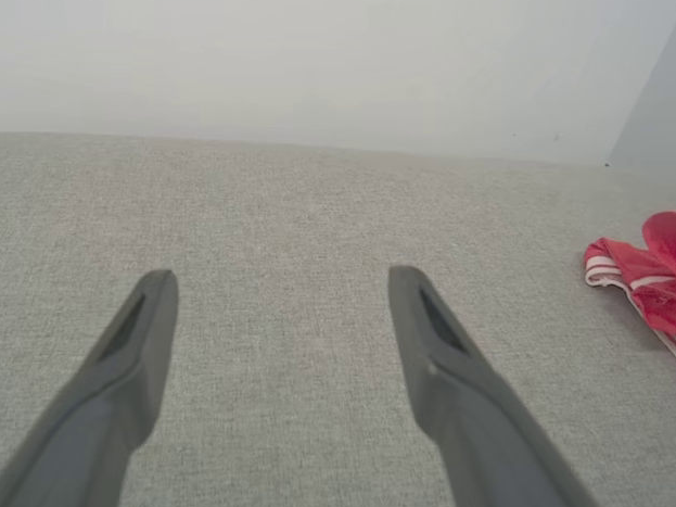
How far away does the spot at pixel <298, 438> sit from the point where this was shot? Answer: about 237 mm
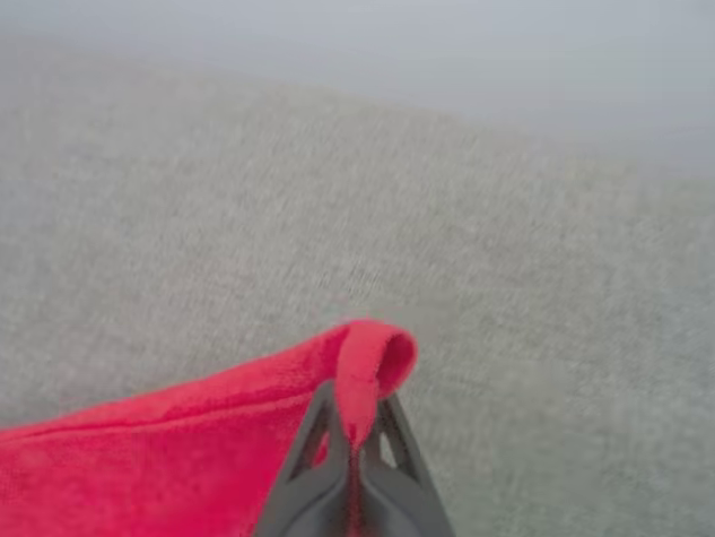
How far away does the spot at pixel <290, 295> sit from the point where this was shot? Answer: about 194 mm
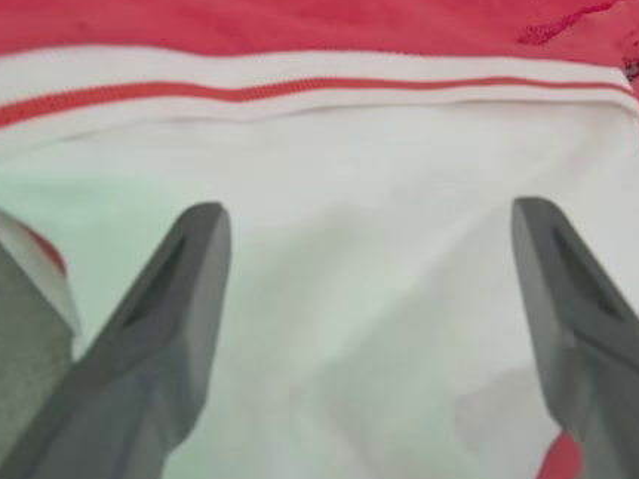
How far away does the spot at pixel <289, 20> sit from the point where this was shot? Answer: about 185 mm
